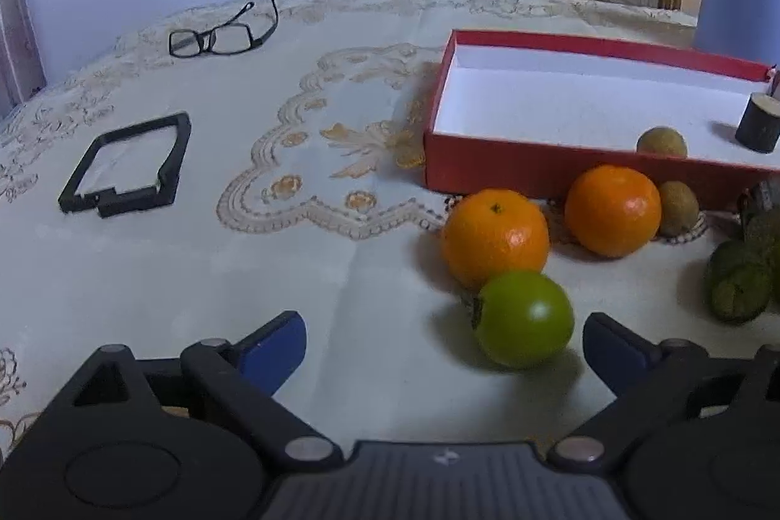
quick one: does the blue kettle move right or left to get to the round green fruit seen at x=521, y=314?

left

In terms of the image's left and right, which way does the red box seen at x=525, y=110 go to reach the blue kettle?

right

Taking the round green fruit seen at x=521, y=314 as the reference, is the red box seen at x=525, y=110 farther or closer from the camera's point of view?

farther

